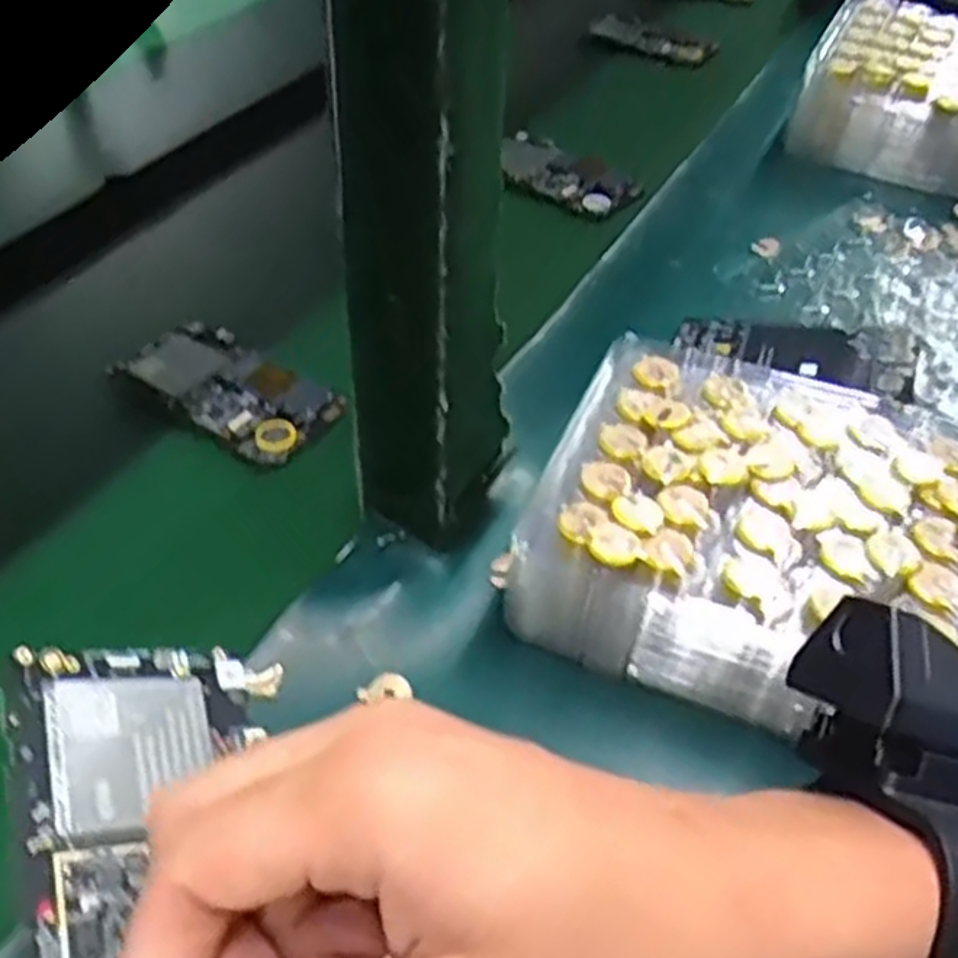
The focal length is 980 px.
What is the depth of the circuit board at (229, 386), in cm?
52.6
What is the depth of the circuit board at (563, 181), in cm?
71.3
